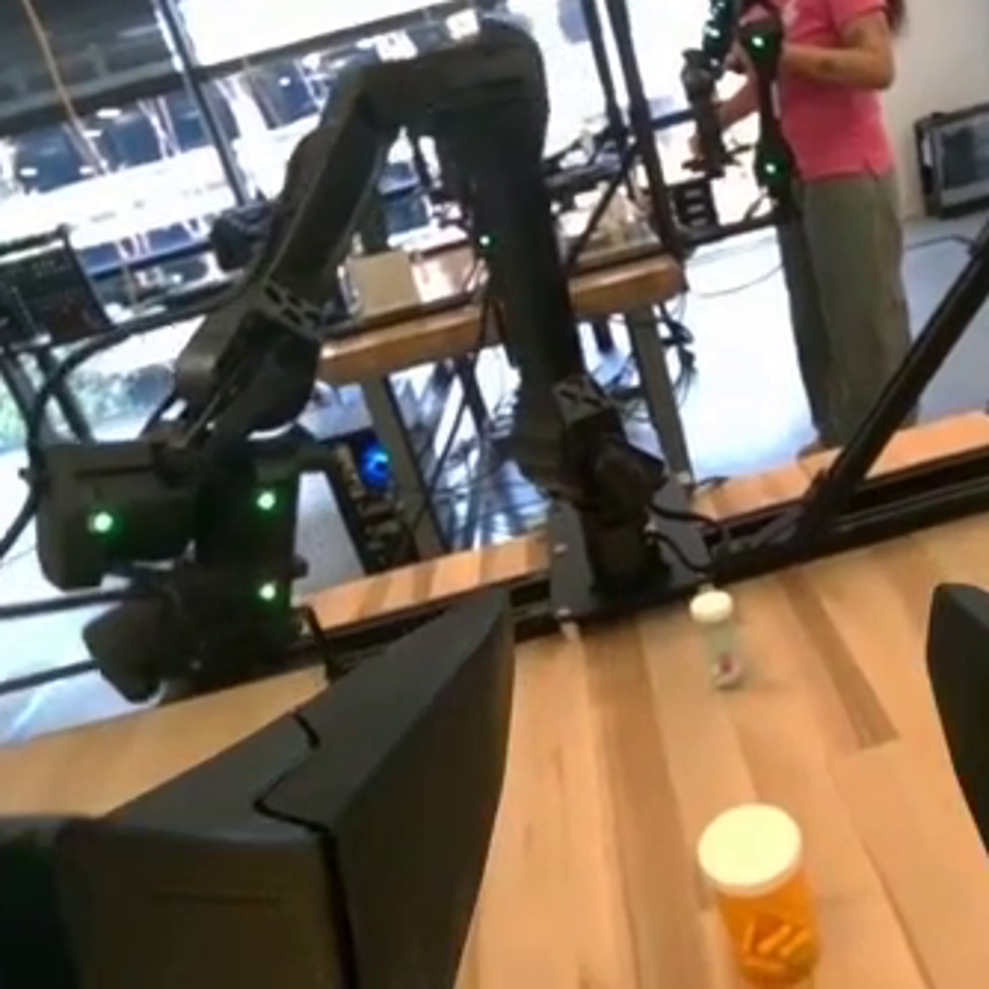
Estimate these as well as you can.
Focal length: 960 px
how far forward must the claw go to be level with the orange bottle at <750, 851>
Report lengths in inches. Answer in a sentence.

Only counting the approach direction, the orange bottle at <750, 851> is forward of the fingertip plane by 9.1 inches.

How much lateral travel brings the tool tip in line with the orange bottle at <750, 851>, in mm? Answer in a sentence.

The left-right offset of the orange bottle at <750, 851> with respect to the end effector is 40 millimeters to the right.

